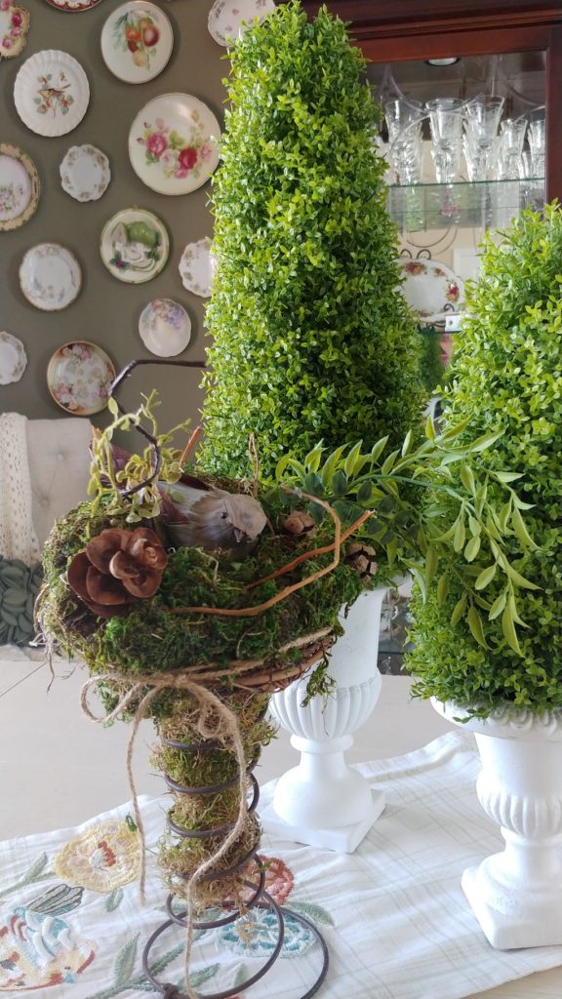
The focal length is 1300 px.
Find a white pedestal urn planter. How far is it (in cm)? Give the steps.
Pixel: (327, 739)
Edges: (311, 843), (365, 591)
Apparent size = √((365 − 311)² + (843 − 591)²) = 258 px
Actual size ≈ 19.9 cm
Distance from the camera = focal length × actual size / apparent size = 1300 × 19.9 / 258 = 100.3 cm
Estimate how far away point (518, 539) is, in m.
0.861
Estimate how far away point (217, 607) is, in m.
0.780
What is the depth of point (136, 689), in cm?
77.9
